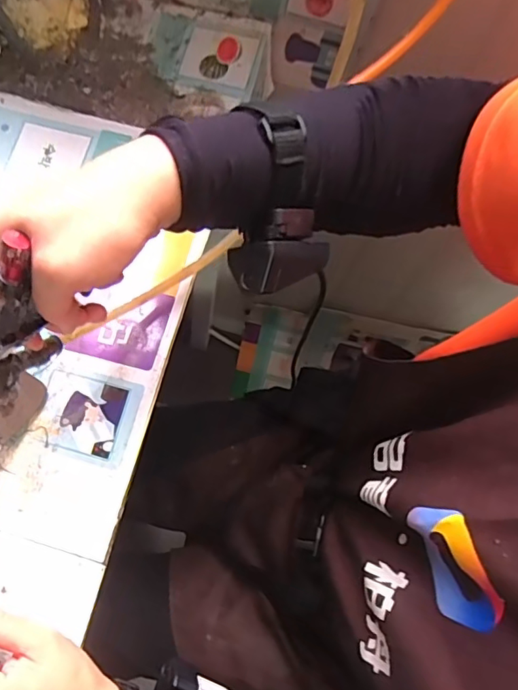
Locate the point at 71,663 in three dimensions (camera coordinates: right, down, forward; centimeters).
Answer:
(-12.0, 20.7, 28.9)

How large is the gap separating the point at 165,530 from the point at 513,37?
2.102 feet

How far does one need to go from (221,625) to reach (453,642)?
29.3 cm

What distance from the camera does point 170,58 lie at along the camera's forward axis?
1.802ft

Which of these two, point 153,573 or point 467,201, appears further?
point 153,573

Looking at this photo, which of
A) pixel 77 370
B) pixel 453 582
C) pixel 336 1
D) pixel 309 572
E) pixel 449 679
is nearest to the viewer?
pixel 449 679

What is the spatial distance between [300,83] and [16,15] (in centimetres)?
29.7

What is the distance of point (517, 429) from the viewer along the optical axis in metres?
0.297

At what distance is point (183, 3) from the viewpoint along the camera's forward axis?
56.8cm

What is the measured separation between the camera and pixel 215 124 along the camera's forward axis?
29.9 cm

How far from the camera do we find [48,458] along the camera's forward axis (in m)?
0.381

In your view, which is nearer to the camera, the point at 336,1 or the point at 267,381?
the point at 336,1

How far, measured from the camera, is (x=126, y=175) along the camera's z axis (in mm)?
279

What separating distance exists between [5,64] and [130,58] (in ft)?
0.392

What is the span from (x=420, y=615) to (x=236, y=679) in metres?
0.282

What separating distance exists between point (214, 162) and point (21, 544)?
0.297m

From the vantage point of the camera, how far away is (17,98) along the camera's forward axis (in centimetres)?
50.5

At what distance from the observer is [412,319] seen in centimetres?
98.5

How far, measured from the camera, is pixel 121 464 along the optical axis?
1.268 ft

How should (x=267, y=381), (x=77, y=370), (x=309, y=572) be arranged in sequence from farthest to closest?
1. (x=267, y=381)
2. (x=309, y=572)
3. (x=77, y=370)

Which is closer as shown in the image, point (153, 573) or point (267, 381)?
point (153, 573)

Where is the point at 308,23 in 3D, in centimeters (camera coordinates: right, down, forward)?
(3.8, -30.1, 57.6)

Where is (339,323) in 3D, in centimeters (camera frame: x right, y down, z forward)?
(13.9, -2.7, 103.9)
